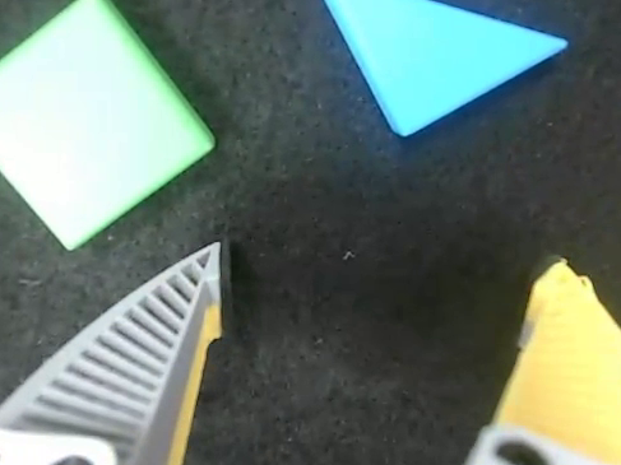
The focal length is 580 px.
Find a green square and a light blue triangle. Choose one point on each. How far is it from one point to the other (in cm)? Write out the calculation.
Green square: pixel (78, 117), depth ≈ 10.6 cm
Light blue triangle: pixel (430, 47), depth ≈ 10.5 cm
Offset in the image plane ≈ 6.5 cm
Depth offset = 10.6 - 10.5 = 0.1 cm
Distance = √(offset in the image plane² + depth offset²) = √(6.5² + 0.1²) = 6.5 cm
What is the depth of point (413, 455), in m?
0.14
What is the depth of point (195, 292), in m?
0.11
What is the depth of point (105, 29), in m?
0.10
